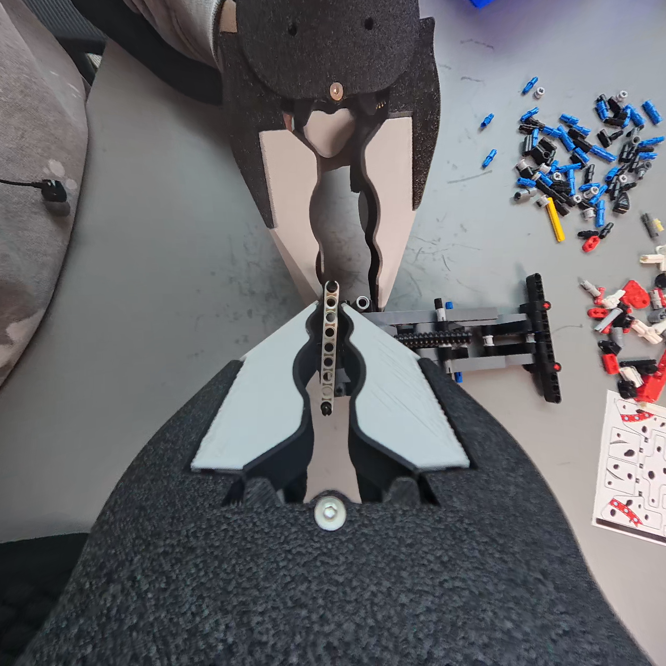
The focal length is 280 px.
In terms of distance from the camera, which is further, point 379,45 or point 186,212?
point 186,212

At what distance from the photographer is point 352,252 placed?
0.225 metres

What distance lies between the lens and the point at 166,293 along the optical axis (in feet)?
0.676

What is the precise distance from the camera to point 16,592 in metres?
0.157

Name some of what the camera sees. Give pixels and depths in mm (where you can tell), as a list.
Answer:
- pale perforated Lego beam (330,342): 137 mm
- grey-and-black chassis (468,339)
- grey desk (180,288): 207 mm

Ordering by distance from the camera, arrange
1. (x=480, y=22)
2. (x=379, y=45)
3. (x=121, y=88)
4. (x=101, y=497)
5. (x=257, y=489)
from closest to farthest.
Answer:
(x=257, y=489), (x=379, y=45), (x=101, y=497), (x=121, y=88), (x=480, y=22)

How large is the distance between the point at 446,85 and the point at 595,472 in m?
0.353

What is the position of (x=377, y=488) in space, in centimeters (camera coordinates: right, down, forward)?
(3.3, 11.3, 20.3)

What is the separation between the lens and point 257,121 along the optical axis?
12.2 cm

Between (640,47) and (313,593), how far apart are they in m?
0.510

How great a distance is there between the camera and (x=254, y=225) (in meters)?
0.219

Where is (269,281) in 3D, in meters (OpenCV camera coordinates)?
(-0.049, -0.039, 0.215)

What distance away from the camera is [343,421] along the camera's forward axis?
0.208 metres

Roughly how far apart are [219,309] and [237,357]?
38 millimetres

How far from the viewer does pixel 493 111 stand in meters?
0.254

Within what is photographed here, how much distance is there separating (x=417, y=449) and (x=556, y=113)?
1.170 feet

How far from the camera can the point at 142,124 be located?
0.719ft
